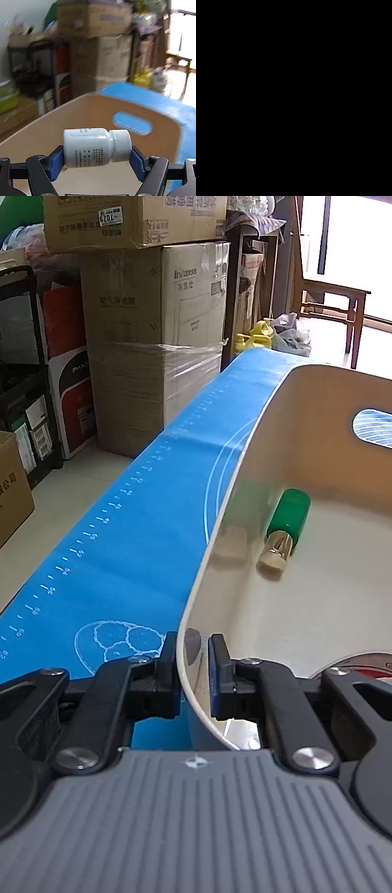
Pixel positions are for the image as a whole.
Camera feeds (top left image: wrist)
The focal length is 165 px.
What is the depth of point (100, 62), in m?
0.976
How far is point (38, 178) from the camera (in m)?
0.071
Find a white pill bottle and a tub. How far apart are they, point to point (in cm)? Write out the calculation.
White pill bottle: at (96, 147), depth ≈ 11.7 cm
Tub: at (76, 116), depth ≈ 31.8 cm
Difference across the image ≈ 4.4 cm
Depth difference = 31.8 - 11.7 = 20.1 cm
Distance = √(difference across the image² + depth difference²) = √(4.4² + 20.1²) = 20.6 cm
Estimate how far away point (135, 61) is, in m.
1.408
